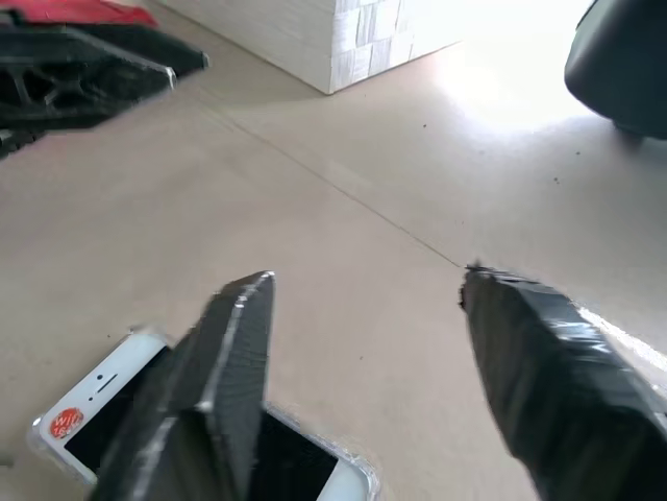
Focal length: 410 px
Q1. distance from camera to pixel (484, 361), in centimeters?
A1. 8.8 centimeters

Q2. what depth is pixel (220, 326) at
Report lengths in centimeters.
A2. 7.1 centimeters

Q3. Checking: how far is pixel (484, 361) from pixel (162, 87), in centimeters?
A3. 12.7 centimeters

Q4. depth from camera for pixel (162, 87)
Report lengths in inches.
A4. 5.3 inches

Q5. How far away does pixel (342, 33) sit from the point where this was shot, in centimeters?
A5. 30.6 centimeters

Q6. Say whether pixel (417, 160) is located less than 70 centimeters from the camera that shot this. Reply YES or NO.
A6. YES

